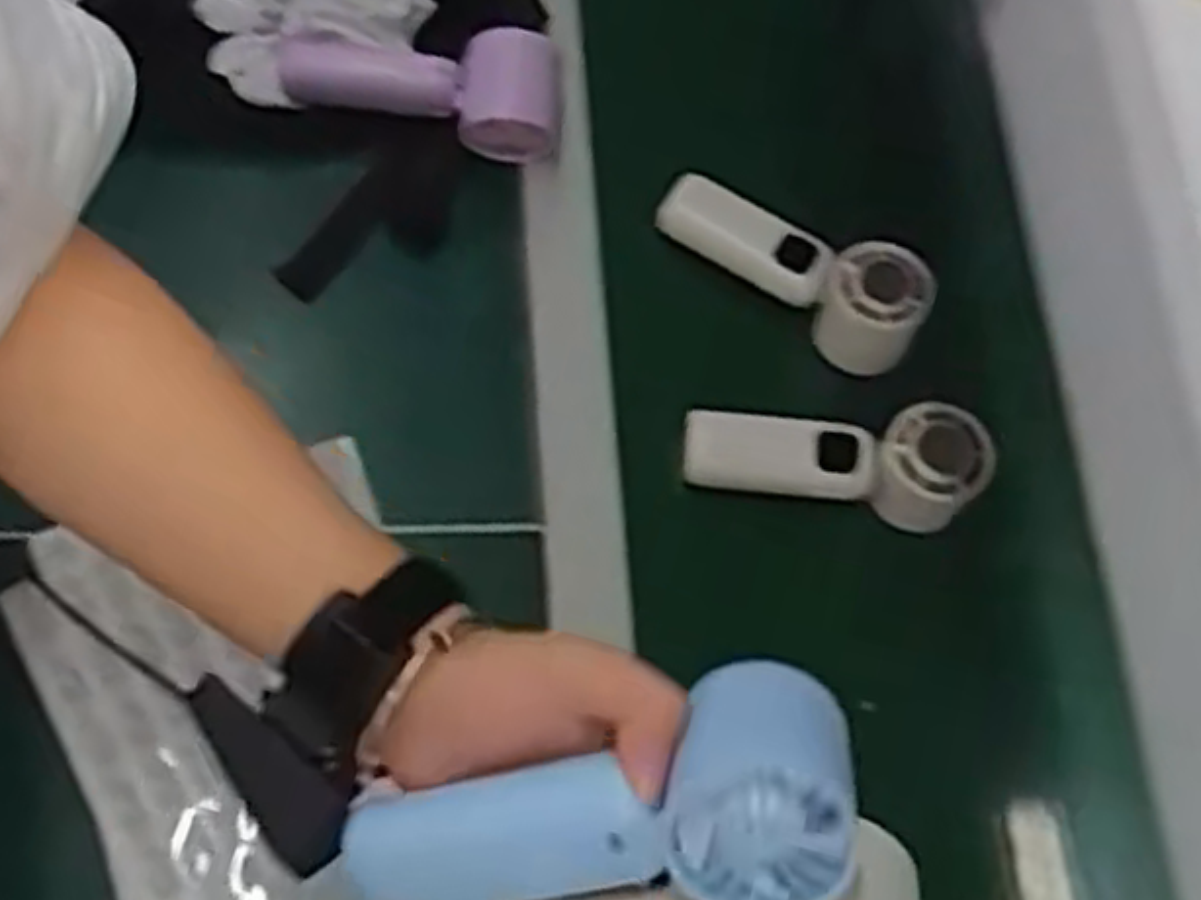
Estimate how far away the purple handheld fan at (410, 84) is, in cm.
74.2
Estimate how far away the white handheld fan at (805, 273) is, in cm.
72.3
